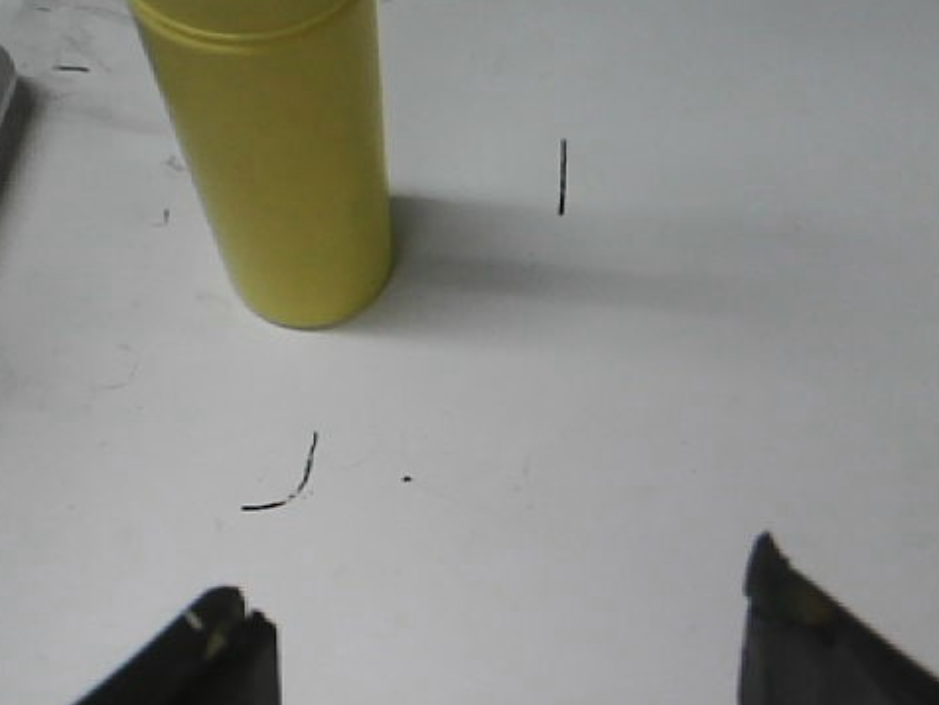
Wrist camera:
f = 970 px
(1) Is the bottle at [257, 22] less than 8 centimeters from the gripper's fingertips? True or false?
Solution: false
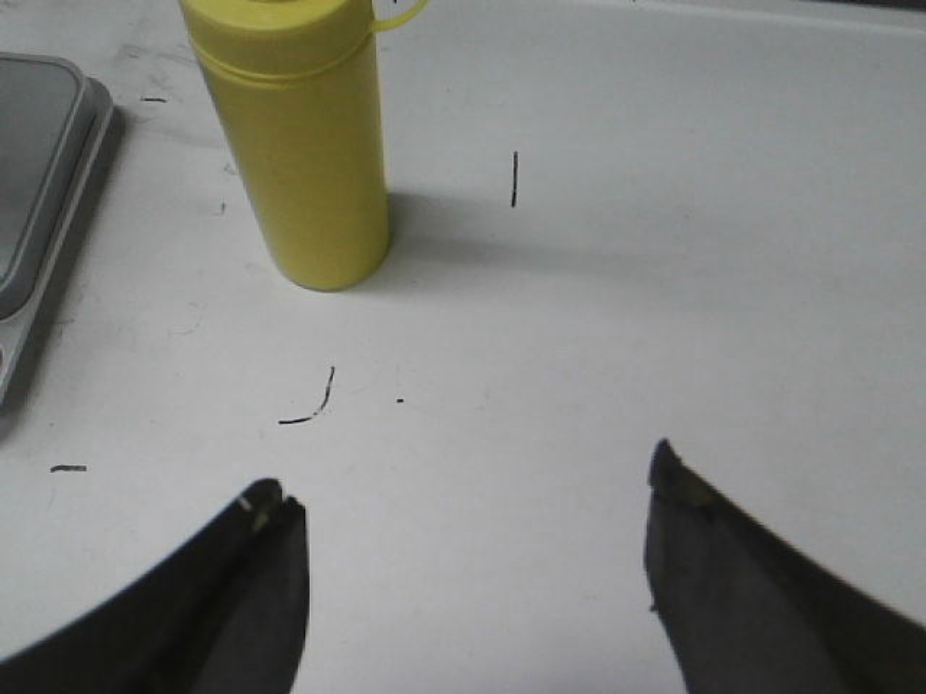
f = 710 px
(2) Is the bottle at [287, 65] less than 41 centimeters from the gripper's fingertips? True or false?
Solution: true
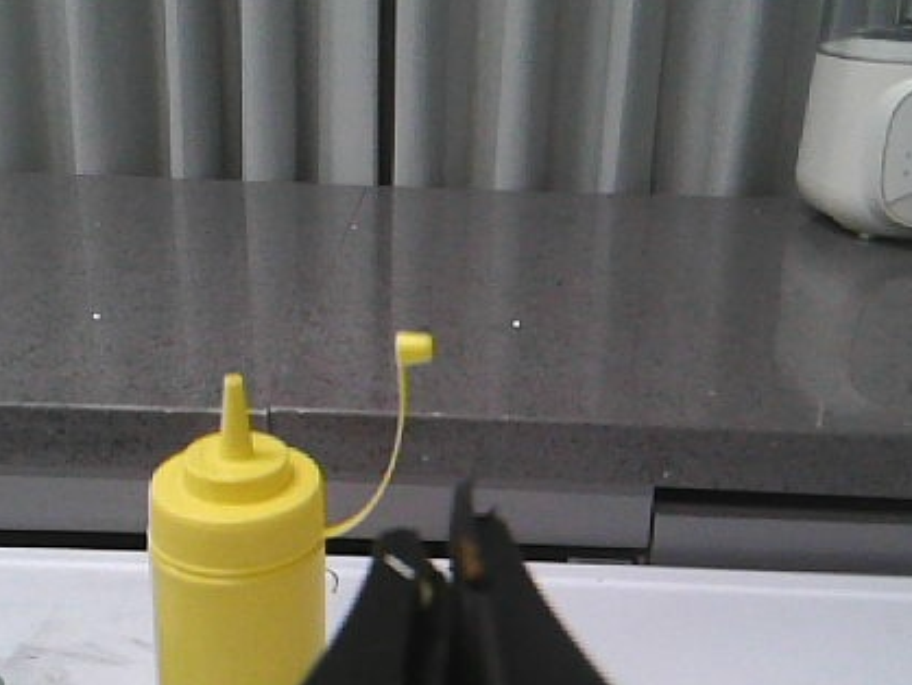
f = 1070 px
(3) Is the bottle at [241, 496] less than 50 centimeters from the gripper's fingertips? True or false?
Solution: true
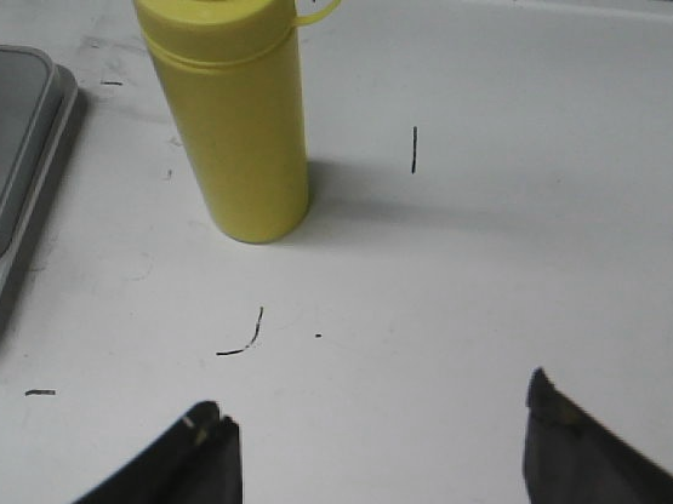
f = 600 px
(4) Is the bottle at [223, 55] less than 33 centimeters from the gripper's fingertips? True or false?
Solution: true
